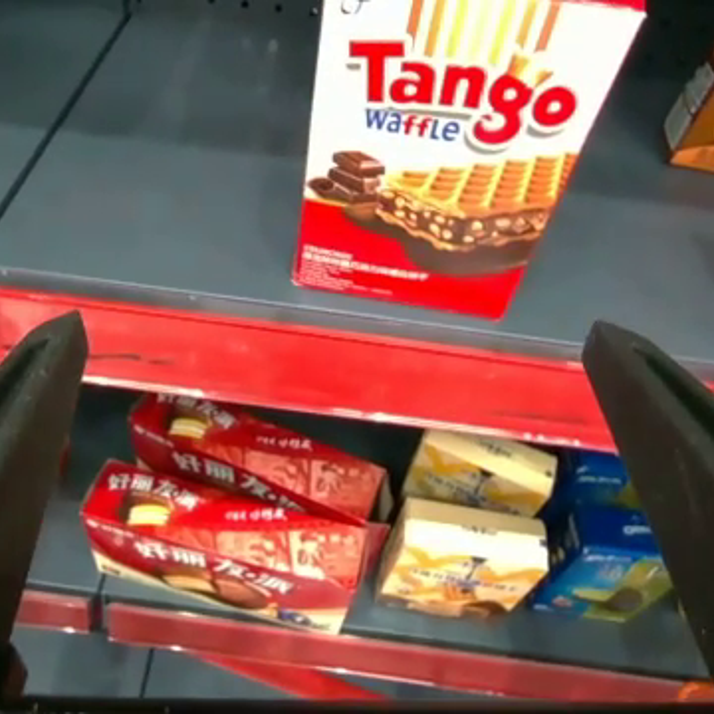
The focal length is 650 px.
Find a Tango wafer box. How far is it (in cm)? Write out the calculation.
Location: (463, 82)
Opposite edges: (309, 131), (575, 160)
Apparent span = √((575 − 309)² + (160 − 131)²) = 268 px
Physical span ≈ 10.0 cm
Distance = focal length × physical span ÷ apparent span = 650 × 10.0 ÷ 268 = 24.3 cm
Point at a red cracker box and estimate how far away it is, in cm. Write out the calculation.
Location: (250, 556)
Opposite edges: (84, 510), (358, 585)
Apparent span = √((358 − 84)² + (585 − 510)²) = 284 px
Physical span ≈ 24.6 cm
Distance = focal length × physical span ÷ apparent span = 650 × 24.6 ÷ 284 = 56.3 cm
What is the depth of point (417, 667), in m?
0.642
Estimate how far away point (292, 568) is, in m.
0.558
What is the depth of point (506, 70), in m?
0.218
